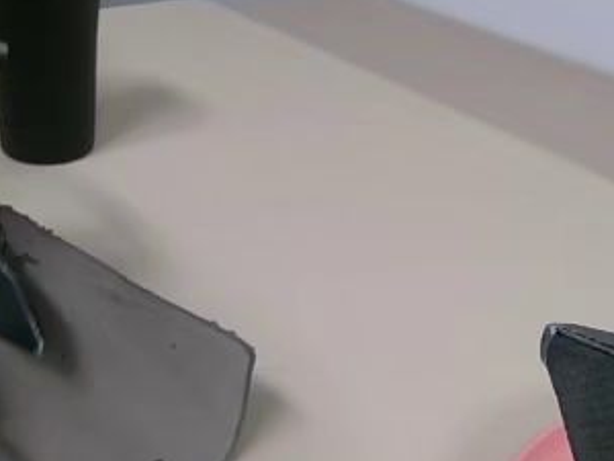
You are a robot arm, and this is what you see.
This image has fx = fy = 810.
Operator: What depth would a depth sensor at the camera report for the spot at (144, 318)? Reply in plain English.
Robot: Maybe 29.3cm.
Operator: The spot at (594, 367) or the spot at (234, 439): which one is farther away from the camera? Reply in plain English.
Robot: I think the spot at (234, 439).
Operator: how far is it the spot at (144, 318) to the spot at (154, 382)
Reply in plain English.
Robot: About 2.6cm apart.
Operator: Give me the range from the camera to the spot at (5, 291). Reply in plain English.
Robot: Estimated at 30.2cm.
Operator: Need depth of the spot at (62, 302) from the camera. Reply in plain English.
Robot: Roughly 30.5cm.
